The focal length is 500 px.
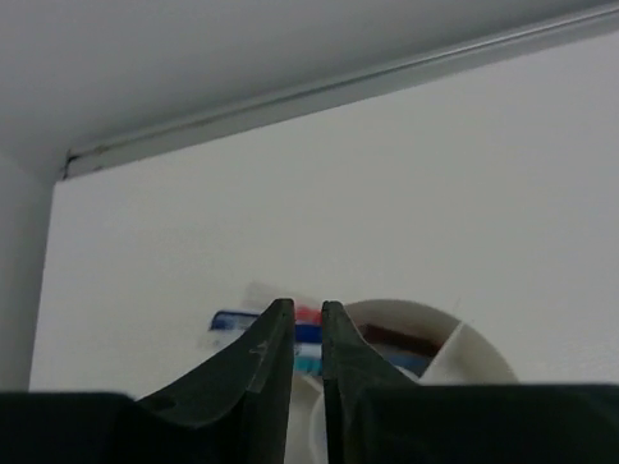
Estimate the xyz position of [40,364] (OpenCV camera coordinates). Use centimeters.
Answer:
(-22.4, 11.1, 41.5)

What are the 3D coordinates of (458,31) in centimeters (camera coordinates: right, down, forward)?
(15.1, -20.3, 50.7)

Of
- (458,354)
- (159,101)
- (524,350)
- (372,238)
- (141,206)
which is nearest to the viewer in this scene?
(458,354)

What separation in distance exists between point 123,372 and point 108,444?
39.4 centimetres

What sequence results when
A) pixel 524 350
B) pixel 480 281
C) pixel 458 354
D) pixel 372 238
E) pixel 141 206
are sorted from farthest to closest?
pixel 141 206
pixel 372 238
pixel 480 281
pixel 524 350
pixel 458 354

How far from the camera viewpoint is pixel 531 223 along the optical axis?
0.368 meters

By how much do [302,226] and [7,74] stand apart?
1.071 ft

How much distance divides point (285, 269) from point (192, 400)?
0.328 m

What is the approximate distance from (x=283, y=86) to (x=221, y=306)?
252 millimetres

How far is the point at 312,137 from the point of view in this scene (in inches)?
18.03

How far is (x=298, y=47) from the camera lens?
0.502m

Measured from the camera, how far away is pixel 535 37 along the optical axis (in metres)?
0.467

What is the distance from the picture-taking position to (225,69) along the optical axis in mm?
514

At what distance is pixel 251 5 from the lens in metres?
0.461

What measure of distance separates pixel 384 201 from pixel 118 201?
252 mm

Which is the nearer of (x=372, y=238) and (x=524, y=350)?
(x=524, y=350)

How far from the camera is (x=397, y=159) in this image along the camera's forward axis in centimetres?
42.5

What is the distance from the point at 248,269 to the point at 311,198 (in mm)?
80

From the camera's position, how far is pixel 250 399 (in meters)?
0.075

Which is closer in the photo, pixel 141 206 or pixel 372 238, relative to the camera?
pixel 372 238

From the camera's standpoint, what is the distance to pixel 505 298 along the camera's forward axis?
0.346m

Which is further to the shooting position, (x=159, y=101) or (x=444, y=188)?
(x=159, y=101)

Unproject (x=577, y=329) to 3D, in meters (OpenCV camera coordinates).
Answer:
(0.179, 0.065, 0.324)
